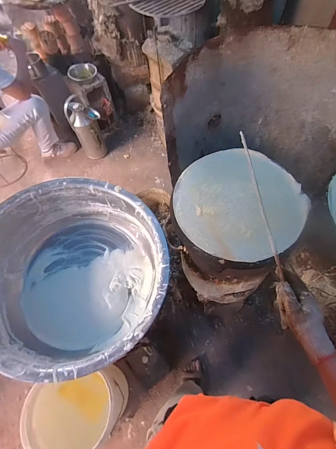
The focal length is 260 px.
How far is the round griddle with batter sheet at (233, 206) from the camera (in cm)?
73.3
